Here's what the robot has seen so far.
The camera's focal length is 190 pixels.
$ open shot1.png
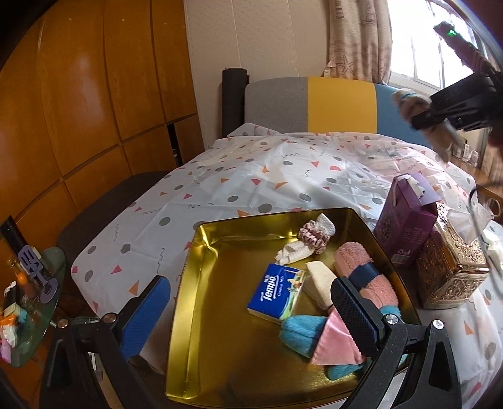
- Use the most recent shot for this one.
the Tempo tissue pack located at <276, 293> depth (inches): 8.8
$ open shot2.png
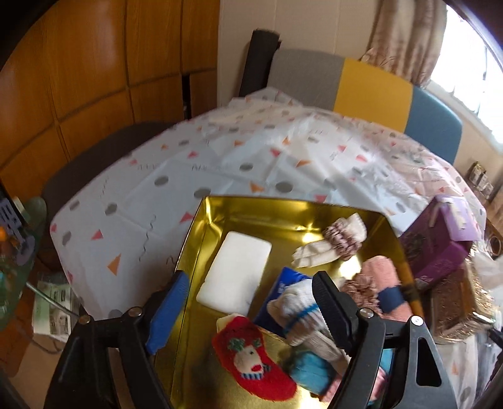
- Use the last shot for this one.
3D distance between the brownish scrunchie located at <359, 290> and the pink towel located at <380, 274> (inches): 1.7
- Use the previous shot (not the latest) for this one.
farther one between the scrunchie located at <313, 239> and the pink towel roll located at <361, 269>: scrunchie
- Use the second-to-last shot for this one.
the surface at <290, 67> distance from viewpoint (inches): 37.4
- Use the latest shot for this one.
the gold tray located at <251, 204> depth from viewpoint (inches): 10.5
